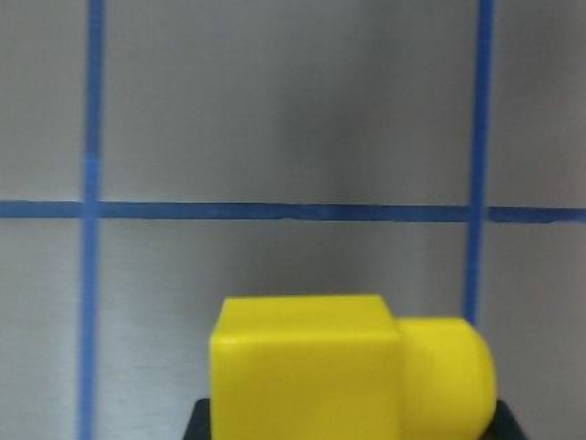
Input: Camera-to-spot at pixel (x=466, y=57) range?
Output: About 0.397 m
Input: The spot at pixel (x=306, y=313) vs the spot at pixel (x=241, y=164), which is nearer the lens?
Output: The spot at pixel (x=306, y=313)
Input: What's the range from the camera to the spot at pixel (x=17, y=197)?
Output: About 0.384 m
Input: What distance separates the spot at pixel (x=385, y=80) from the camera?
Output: About 0.395 m
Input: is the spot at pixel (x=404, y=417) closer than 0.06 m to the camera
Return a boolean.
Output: False
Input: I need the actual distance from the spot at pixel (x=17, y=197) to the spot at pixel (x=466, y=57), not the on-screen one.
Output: About 0.288 m
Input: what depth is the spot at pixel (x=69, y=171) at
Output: About 0.385 m
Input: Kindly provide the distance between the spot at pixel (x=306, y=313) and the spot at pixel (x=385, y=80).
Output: About 0.281 m
